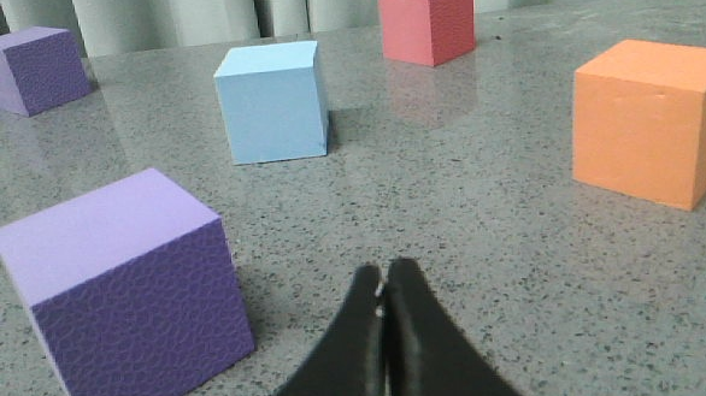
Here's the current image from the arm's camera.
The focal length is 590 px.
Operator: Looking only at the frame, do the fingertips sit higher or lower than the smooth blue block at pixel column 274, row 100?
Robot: In the frame, the fingertips appear lower than the smooth blue block at pixel column 274, row 100.
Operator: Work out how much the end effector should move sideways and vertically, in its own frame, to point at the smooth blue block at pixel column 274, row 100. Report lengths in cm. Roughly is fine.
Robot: The gripper should go 7 cm to the left and 3 cm down.
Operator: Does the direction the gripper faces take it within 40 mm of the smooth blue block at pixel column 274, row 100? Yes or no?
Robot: no
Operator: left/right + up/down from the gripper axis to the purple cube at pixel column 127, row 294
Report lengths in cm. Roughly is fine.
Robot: To line the gripper up with the purple cube at pixel column 127, row 294 in its own frame, it should move 8 cm to the left and 4 cm down.
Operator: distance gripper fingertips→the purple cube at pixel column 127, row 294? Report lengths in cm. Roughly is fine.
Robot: Close to 11 cm.
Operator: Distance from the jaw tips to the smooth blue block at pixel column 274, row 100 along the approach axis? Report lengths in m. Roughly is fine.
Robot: Roughly 0.25 m.
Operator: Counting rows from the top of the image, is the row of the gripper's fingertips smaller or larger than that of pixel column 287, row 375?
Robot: The row number is smaller for the gripper's fingertips.
